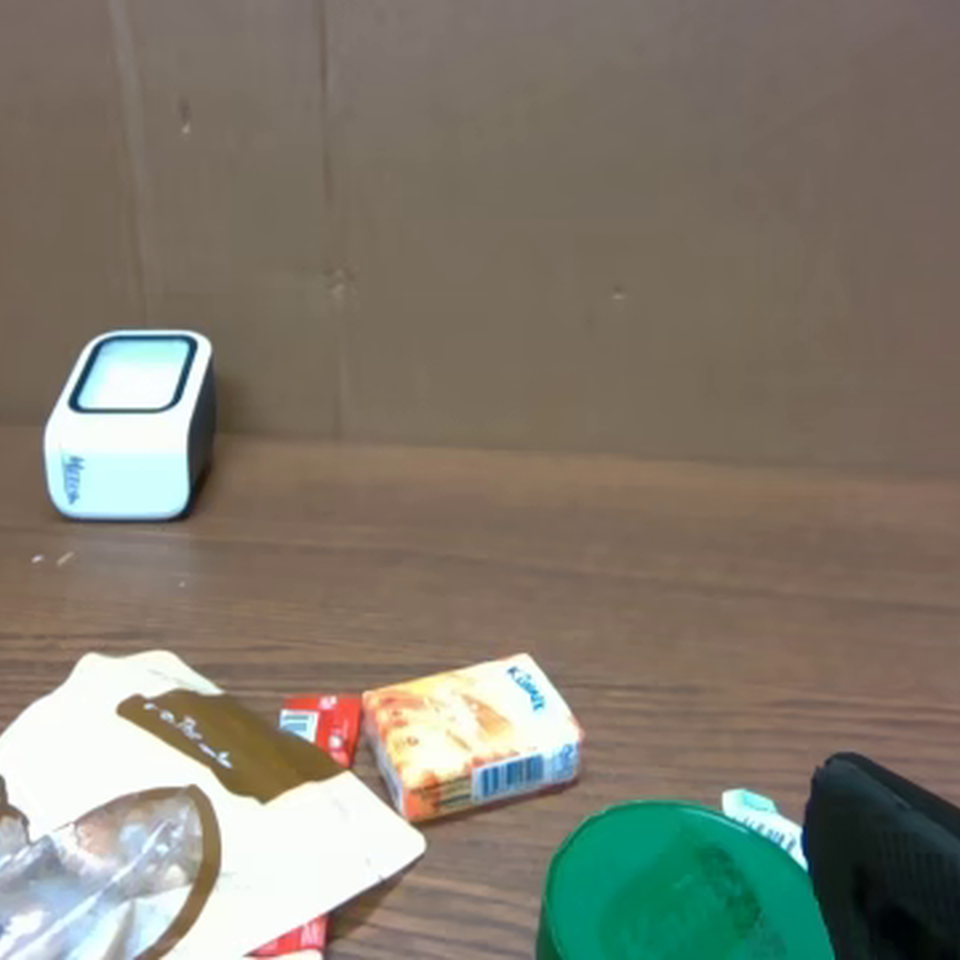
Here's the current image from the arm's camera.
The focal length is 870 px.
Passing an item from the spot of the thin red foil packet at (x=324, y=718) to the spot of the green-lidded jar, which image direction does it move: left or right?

right

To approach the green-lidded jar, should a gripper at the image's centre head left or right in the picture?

right

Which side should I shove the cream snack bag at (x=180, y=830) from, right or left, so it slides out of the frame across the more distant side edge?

left

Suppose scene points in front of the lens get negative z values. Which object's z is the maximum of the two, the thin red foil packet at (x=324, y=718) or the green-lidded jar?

the green-lidded jar

